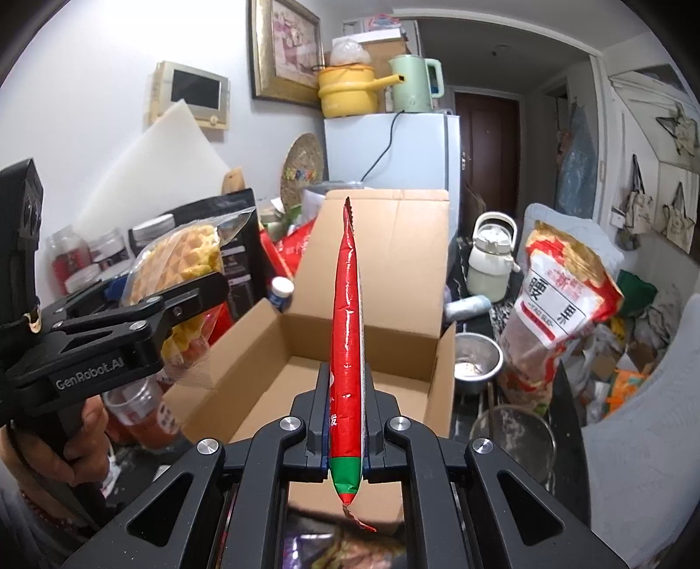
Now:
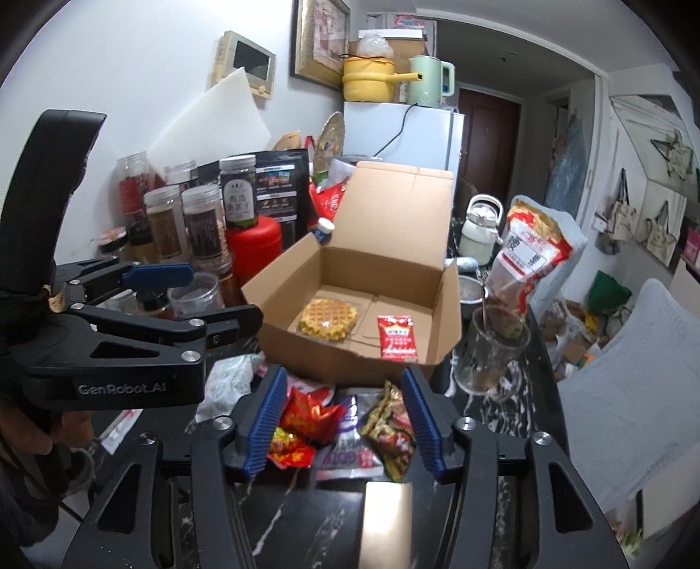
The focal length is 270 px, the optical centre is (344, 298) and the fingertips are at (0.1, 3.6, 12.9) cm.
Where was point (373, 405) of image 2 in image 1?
[321, 550]
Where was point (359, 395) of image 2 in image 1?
[304, 536]
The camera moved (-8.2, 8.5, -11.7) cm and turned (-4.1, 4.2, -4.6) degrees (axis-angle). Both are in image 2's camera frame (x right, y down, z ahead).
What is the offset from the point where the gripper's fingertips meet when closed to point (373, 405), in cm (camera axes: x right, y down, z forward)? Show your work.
Same point in image 1: (321, 550)
Lens distortion: too large to triangulate
Depth ~ 28.6 cm
Right of the camera ~ 3.3 cm
Down from the camera ~ 12.0 cm
Offset = (right, down, depth) - fingertips = (3.3, 12.0, 28.6) - (0.1, 3.6, 12.9) = (3.2, 8.4, 15.7) cm
Would closing now pinch that exact spot? no
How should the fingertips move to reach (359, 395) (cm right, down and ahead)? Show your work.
Same point in image 1: (304, 536)
Lens distortion: too large to triangulate
Depth ~ 29.7 cm
Right of the camera ~ 1.7 cm
Down from the camera ~ 11.1 cm
Offset = (right, down, depth) - fingertips = (1.7, 11.1, 29.7) - (0.1, 3.6, 12.9) = (1.6, 7.5, 16.8) cm
Would closing now pinch that exact spot? no
